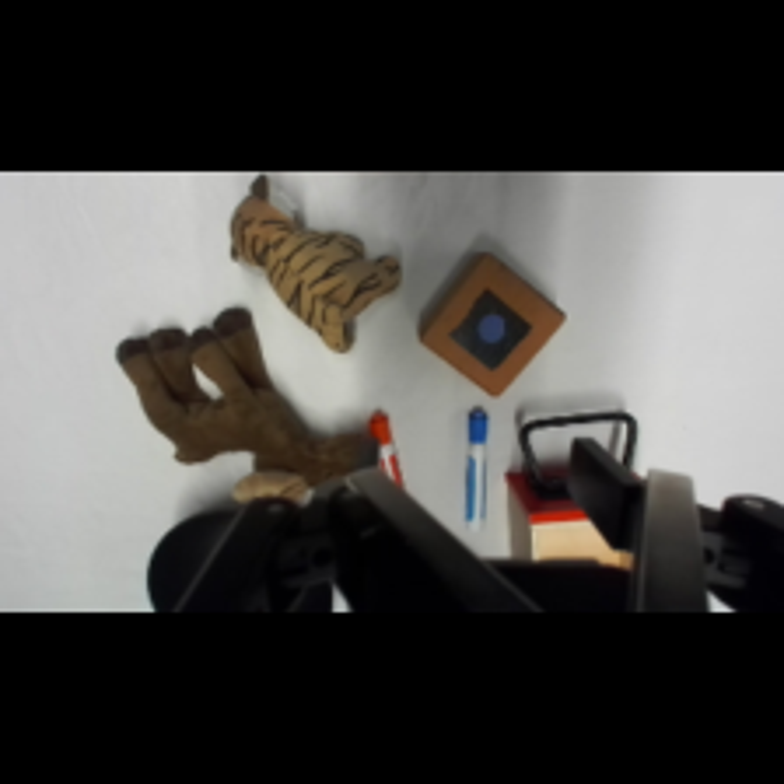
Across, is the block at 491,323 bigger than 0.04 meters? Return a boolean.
true

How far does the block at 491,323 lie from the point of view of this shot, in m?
0.349

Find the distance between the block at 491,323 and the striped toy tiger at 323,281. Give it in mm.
140

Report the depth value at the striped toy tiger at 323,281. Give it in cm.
30.6

